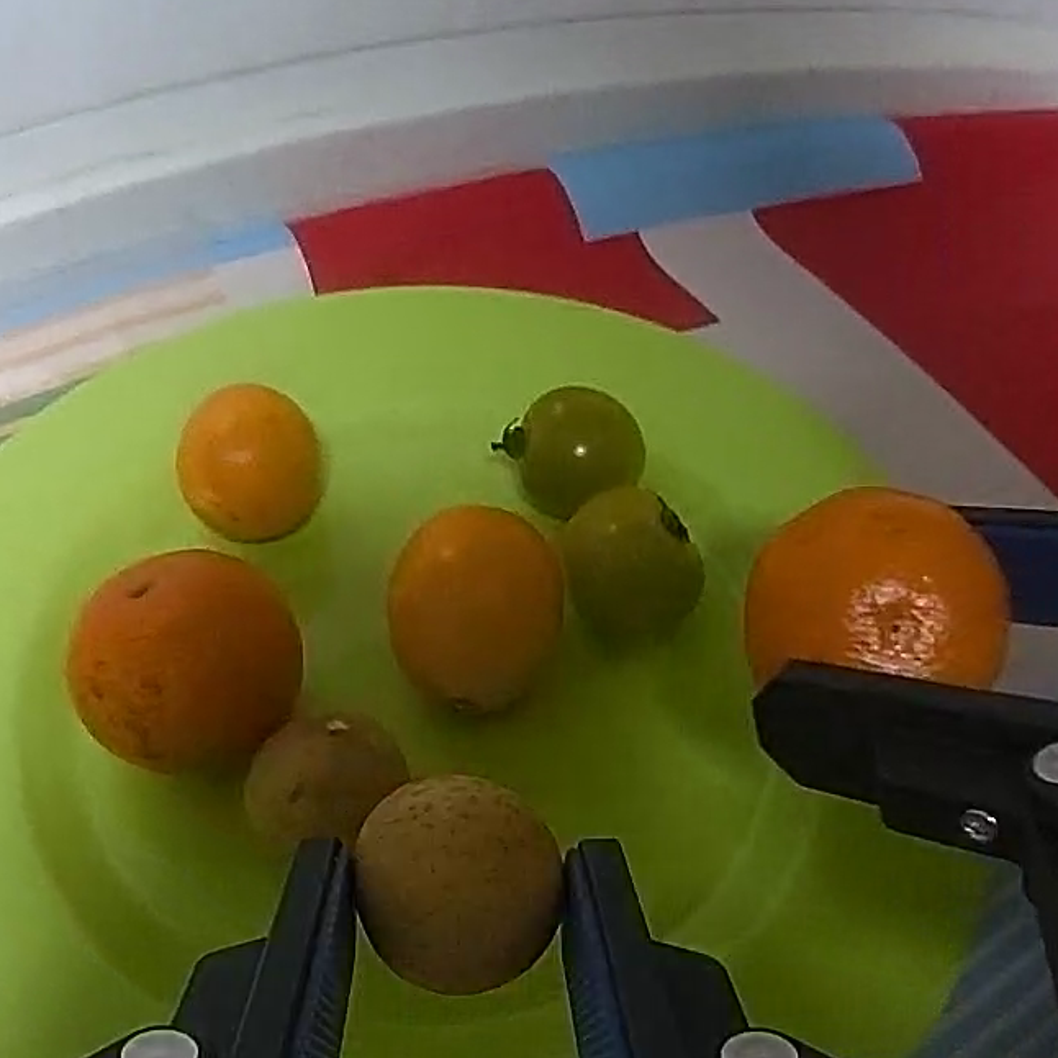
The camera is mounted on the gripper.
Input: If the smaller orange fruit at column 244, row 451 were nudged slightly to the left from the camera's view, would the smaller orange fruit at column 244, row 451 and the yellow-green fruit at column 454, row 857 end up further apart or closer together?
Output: Further apart
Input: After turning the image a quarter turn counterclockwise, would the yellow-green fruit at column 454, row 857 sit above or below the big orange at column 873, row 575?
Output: Below
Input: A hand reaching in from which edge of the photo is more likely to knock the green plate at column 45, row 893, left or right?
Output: Left
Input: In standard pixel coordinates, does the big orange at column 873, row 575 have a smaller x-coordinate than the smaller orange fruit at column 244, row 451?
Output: No
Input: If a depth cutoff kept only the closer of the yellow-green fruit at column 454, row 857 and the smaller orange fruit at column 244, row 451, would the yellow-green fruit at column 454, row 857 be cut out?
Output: No
